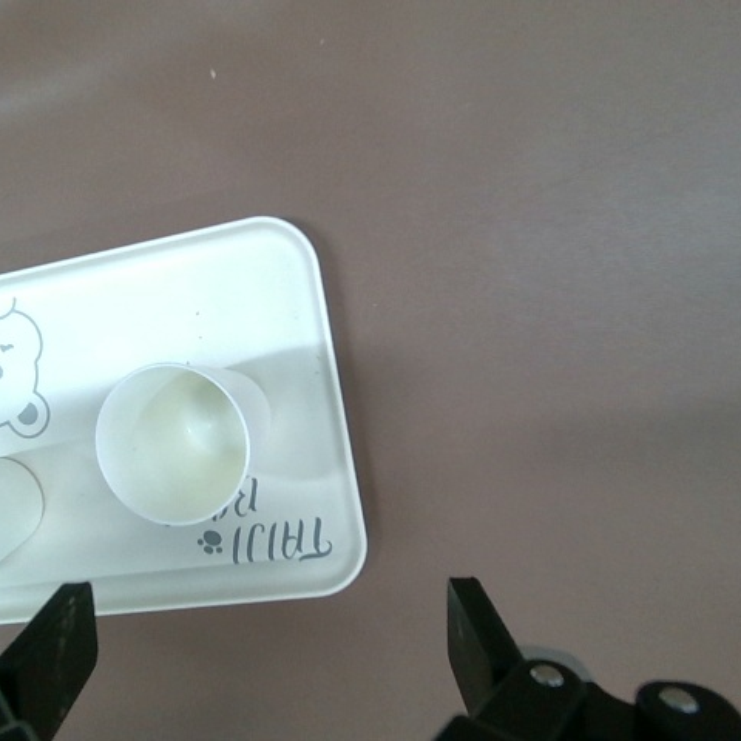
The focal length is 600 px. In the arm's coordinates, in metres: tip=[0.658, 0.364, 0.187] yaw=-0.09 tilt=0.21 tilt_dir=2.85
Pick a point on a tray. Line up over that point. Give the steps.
Tray: pixel (201, 295)
Spot straight below the gripper: (354, 453)
Gap right in the image ≈ -0.090 m
Gap up in the image ≈ 0.091 m
Image right, in the arm's axes = (cos(yaw), sin(yaw)) = (cos(-0.09), sin(-0.09)) = (0.996, -0.090)
Image up, in the arm's axes = (-sin(yaw), cos(yaw)) = (0.090, 0.996)
Move = gap right * image right + gap up * image up = -0.090 * (0.996, -0.090) + 0.091 * (0.090, 0.996) = (-0.081, 0.099) m
Target = tip + move = (0.658, 0.364) + (-0.081, 0.099) = (0.577, 0.463) m
Length of the move = sqrt((-0.081)^2 + 0.099^2) = 0.128 m
Lined up already (within 0.02 m)? 0.128 >= 0.02, so no
